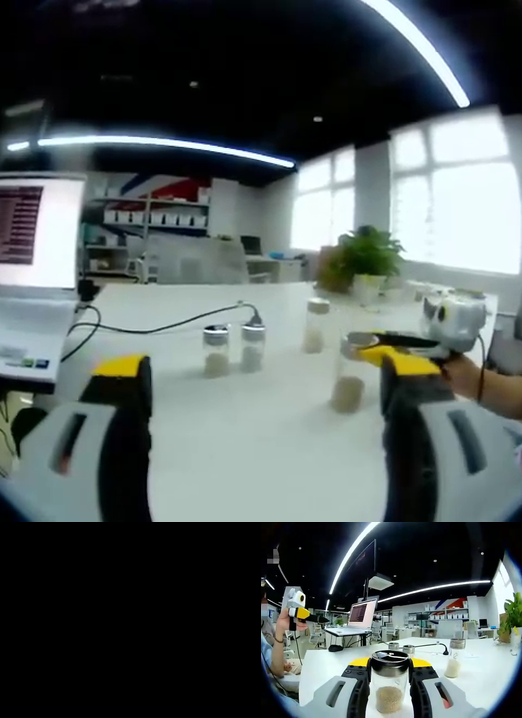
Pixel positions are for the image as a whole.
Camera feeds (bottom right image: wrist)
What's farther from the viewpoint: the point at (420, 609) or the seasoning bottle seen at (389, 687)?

The point at (420, 609)

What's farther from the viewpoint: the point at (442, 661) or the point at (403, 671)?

The point at (442, 661)

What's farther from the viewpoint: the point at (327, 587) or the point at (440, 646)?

The point at (327, 587)

